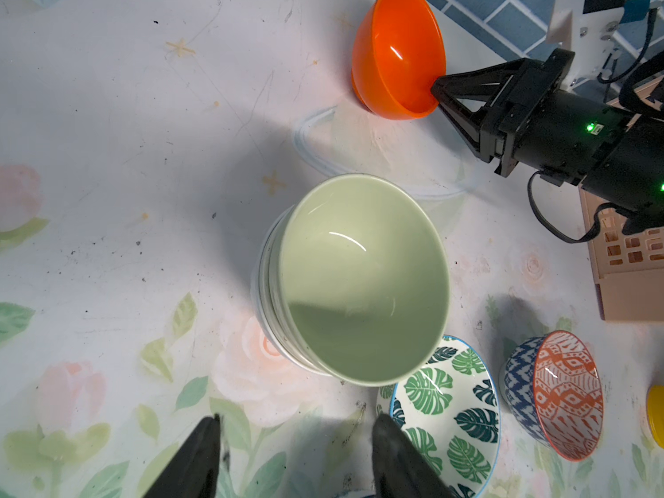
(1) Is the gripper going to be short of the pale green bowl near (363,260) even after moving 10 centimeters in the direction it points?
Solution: yes
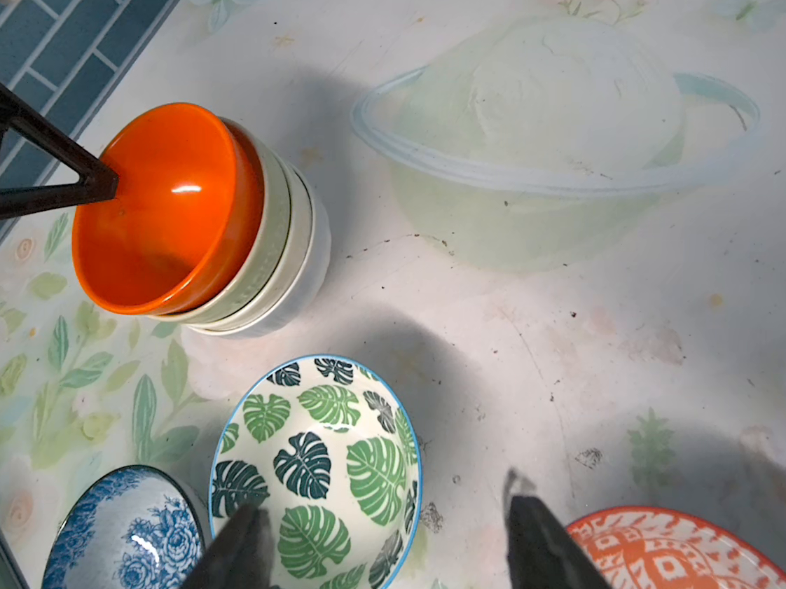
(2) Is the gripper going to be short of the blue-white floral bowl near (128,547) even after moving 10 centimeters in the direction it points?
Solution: yes
